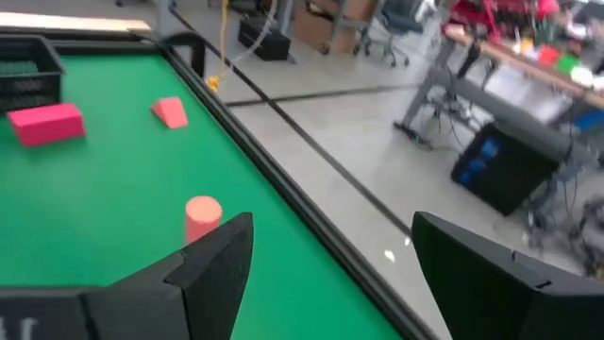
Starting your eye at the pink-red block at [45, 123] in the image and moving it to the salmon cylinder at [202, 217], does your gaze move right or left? right
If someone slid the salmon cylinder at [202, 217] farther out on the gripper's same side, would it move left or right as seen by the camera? left
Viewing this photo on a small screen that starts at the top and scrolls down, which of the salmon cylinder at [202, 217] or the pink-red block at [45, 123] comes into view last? the salmon cylinder
